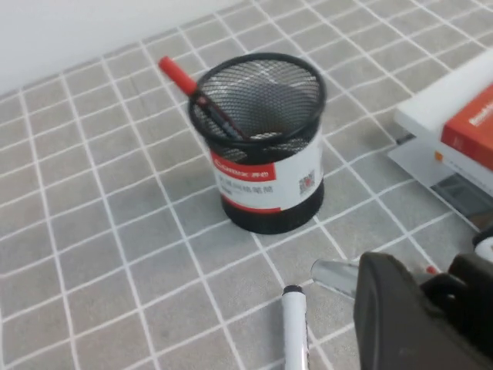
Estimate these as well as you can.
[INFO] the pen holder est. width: 7.5cm
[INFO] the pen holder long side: 13.0cm
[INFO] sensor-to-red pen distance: 29.2cm
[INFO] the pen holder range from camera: 28.5cm
